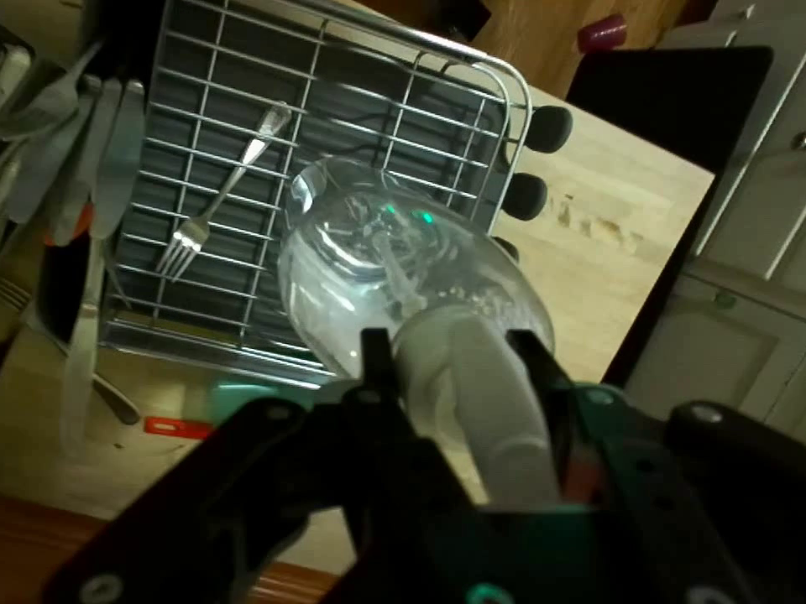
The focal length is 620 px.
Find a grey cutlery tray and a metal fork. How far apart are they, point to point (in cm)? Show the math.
Grey cutlery tray: pixel (206, 320), depth ≈ 60.8 cm
Metal fork: pixel (191, 233), depth ≈ 56.0 cm
Gap across the image ≈ 8.0 cm
Depth gap = 60.8 − 56.0 = 4.8 cm
Total distance = √(gap across the image² + depth gap²) = √(8.0² + 4.8²) = 9.3 cm
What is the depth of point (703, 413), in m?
0.12
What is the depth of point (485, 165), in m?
0.59
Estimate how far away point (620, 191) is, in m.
0.68
